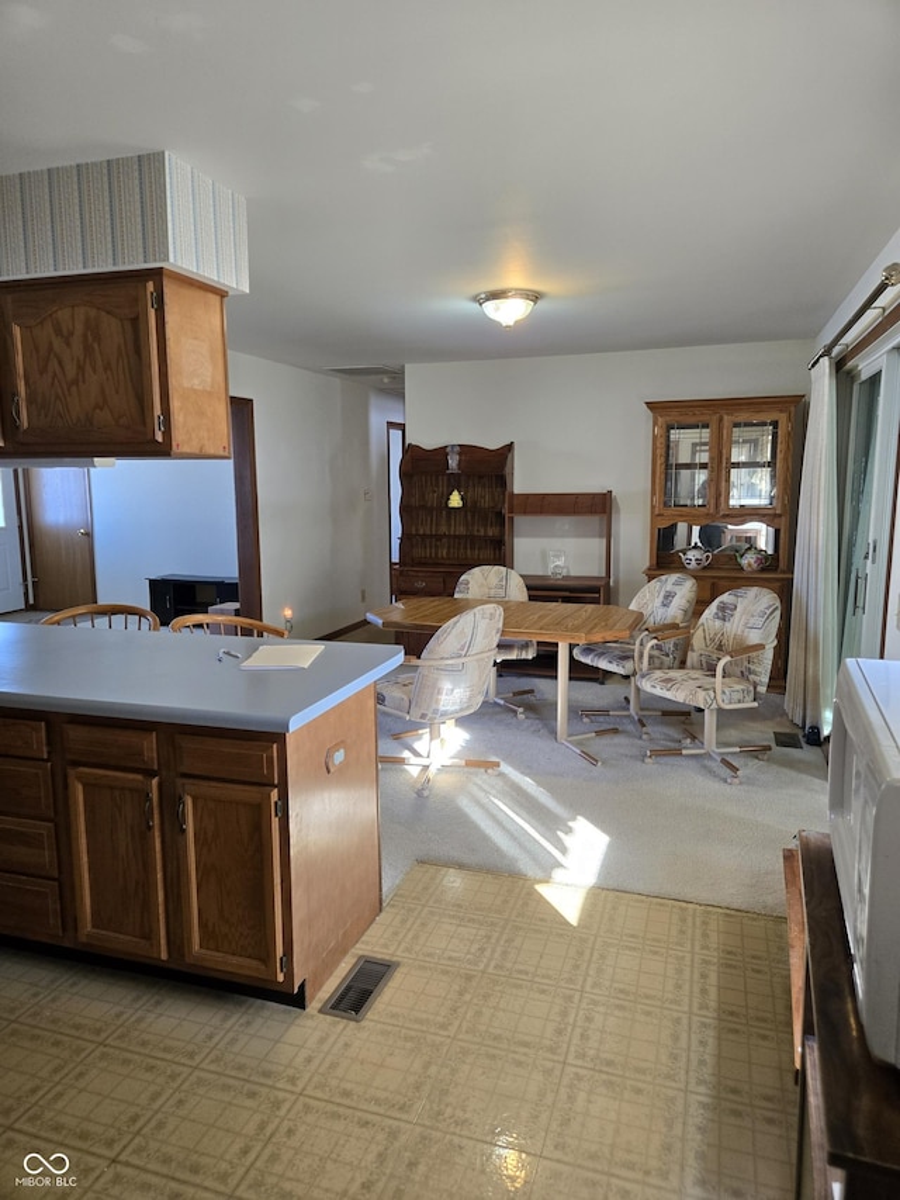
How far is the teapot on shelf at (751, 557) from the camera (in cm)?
558.2
